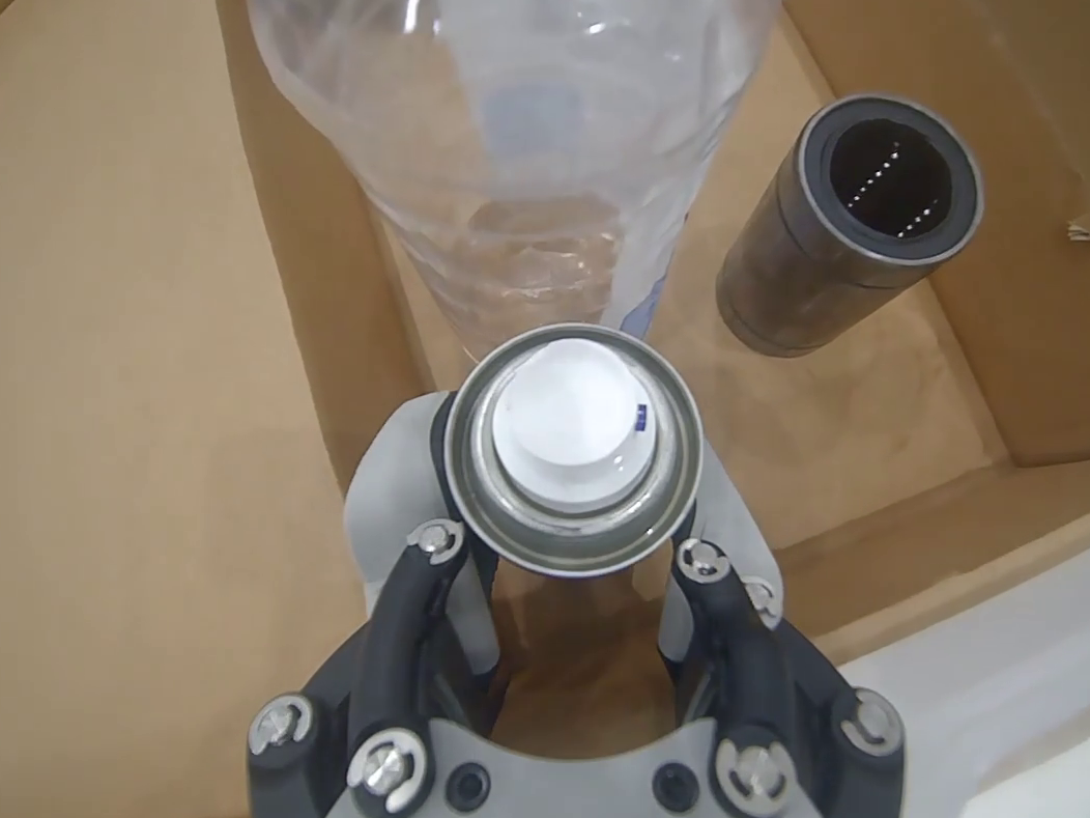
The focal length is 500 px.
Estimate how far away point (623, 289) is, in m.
0.095
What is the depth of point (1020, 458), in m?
0.179
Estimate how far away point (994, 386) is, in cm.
18.1
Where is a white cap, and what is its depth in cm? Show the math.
Location: (574, 416)
Endpoints: (520, 366), (630, 490)
Span in the image = sqrt((630 - 520)^2 + (490 - 366)^2) = 166 px
Physical span ≈ 2.9 cm
Distance from the camera = focal length * physical span / span in the image = 500 * 2.9 / 166 = 8.7 cm
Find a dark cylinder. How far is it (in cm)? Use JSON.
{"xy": [878, 192], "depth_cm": 13.4}
